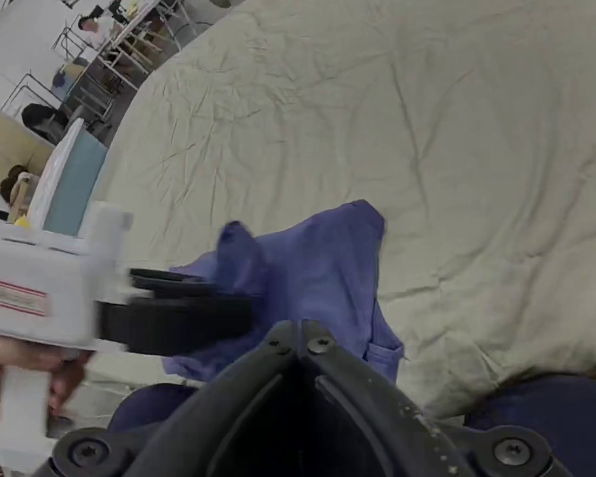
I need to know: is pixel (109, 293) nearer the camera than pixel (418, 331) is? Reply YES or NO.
YES

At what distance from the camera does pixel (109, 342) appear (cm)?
The camera is 16.5 centimetres from pixel (109, 342).

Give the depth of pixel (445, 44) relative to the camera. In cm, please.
About 32.7 centimetres.

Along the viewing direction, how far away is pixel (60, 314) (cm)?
Estimated at 14.6 centimetres.

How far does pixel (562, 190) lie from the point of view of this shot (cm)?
20.6 centimetres from the camera.

